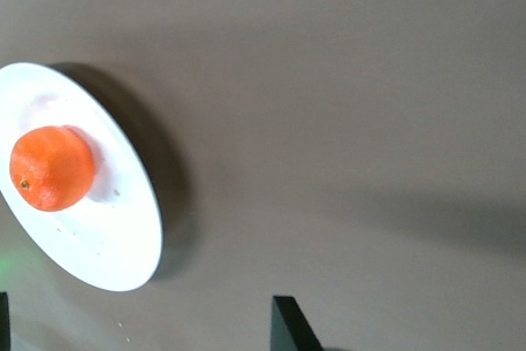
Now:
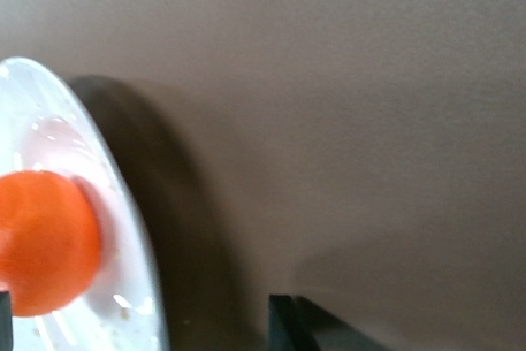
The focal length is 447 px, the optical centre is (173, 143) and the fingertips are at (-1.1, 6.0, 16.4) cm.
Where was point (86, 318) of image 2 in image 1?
[92, 206]
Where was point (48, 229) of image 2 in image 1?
[66, 155]
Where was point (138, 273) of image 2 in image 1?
[121, 166]
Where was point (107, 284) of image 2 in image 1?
[102, 180]
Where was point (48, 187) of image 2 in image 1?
[56, 133]
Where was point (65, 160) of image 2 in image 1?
[56, 118]
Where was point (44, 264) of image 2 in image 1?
[68, 175]
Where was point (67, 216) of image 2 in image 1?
[72, 147]
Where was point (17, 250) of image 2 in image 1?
[52, 170]
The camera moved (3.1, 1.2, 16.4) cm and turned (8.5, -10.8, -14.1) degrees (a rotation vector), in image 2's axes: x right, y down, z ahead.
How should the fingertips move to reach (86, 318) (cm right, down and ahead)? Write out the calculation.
Same point in image 1: (92, 206)
Lens distortion: small
Corrected for the turn = (92, 206) rotated by (-8.5, 10.8, 14.1) degrees = (154, 261)
Parallax in x = 154 − 86 = 68 px
Pixels from centre = 154 − 173 = -19 px
Depth = (focal length × move right − pixels from centre × move ahead) / parallax = (447 × 3.1 − (-19) × 16.4) / 68 = (1385.7 − (-311.6)) / 68 = 1697.3 / 68 = 25.0 cm
Right of the camera = (x − centre x) × depth / focal length = (86 − 173) × 25.0 / 447 = -4.9 cm
Down from the camera = (y − centre y) × depth / focal length = (318 − 143) × 25.0 / 447 = 9.8 cm
From the fingertips = (right, down, depth) − fingertips = (-4.9, 9.8, 25.0) − (-1.1, 6.0, 16.4) = (-3.8, 3.8, 8.6) cm
Would closing now pinch that exact spot? no
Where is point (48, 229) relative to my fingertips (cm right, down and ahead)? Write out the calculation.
Same point in image 1: (66, 155)
Lens distortion: small
Corrected for the turn = (66, 155) rotated by (-8.5, 10.8, 14.1) degrees = (143, 204)
Parallax in x = 143 − 48 = 95 px
Pixels from centre = 143 − 173 = -30 px
Depth = (focal length × move right − pixels from centre × move ahead) / parallax = (447 × 3.1 − (-30) × 16.4) / 95 = (1385.7 − (-492)) / 95 = 1877.7 / 95 = 19.8 cm
Right of the camera = (x − centre x) × depth / focal length = (48 − 173) × 19.8 / 447 = -5.5 cm
Down from the camera = (y − centre y) × depth / focal length = (229 − 143) × 19.8 / 447 = 3.8 cm
From the fingertips = (right, down, depth) − fingertips = (-5.5, 3.8, 19.8) − (-1.1, 6.0, 16.4) = (-4.4, -2.2, 3.4) cm
Would closing now pinch that exact spot? no
